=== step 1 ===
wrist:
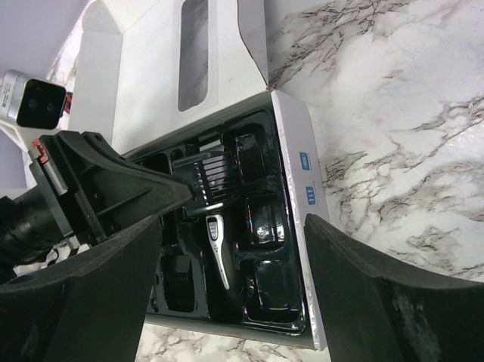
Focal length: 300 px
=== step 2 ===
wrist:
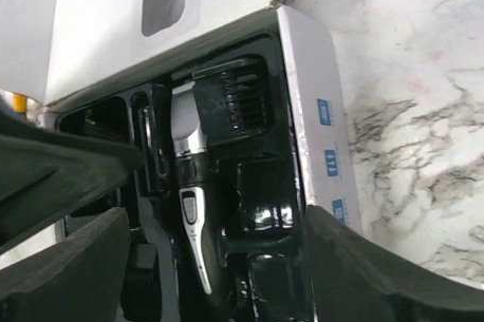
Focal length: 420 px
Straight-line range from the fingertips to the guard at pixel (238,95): 12.6 cm.
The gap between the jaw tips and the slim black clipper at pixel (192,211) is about 13.9 cm.
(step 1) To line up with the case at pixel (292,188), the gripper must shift right.
